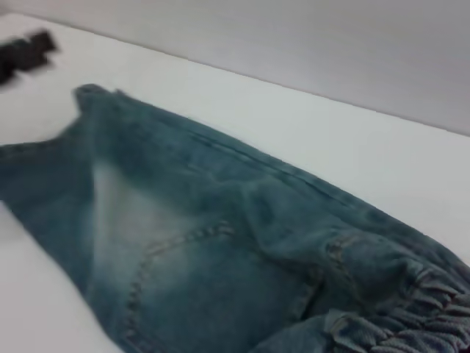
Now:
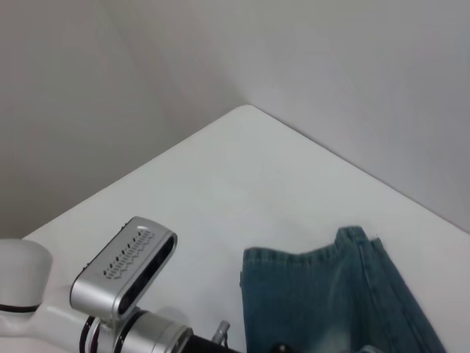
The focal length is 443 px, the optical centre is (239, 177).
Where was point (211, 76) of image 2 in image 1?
out of view
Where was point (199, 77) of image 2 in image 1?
out of view
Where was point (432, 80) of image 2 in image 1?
out of view
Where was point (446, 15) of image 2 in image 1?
out of view
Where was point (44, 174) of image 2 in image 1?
out of view
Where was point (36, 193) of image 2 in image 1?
out of view
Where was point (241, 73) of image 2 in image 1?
out of view
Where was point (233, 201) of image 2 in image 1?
out of view
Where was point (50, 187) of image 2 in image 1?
out of view
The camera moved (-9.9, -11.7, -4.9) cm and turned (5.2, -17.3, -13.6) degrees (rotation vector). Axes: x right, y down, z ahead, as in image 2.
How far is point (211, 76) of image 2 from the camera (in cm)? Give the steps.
Same point in image 1: out of view, so can't triangulate
Depth by eye ≈ 101.1 cm
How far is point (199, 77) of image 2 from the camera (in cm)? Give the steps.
Same point in image 1: out of view, so can't triangulate
Depth by eye ≈ 109.7 cm
